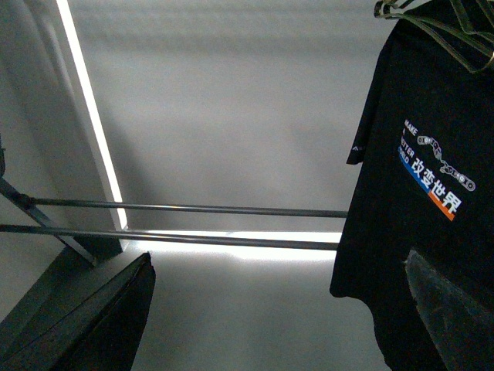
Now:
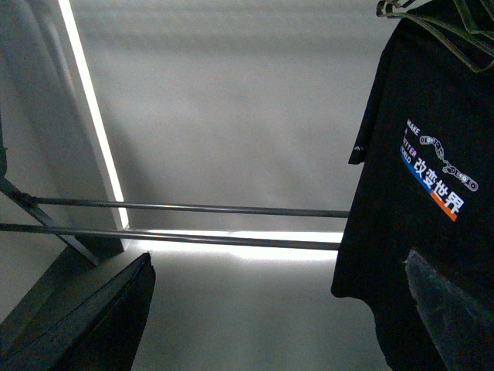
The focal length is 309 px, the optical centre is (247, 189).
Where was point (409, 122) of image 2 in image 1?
[407, 122]
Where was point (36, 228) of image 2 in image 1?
[34, 229]
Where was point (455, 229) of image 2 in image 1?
[453, 228]
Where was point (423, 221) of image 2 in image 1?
[421, 221]
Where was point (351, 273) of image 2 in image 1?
[350, 273]
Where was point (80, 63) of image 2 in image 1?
[79, 64]
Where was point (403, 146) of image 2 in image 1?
[401, 146]
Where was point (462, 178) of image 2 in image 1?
[460, 178]
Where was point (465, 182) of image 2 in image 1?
[462, 181]
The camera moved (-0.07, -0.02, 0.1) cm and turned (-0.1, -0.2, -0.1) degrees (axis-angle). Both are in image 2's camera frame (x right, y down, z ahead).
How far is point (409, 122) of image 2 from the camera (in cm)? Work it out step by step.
Same point in image 1: (407, 122)
Lens distortion: small
With the camera's turn undone = (407, 122) rotated by (0.1, 0.2, 0.1) degrees = (409, 122)
Parallax in x = 409 - 409 = 0 px, too small to triangulate
Depth ≈ 58.3 cm
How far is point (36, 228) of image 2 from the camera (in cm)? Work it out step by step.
Same point in image 1: (34, 229)
Lens distortion: small
With the camera's turn undone = (34, 229) rotated by (0.1, 0.2, 0.1) degrees = (36, 228)
Parallax in x = 36 - 36 = 0 px, too small to triangulate
Depth ≈ 114.4 cm
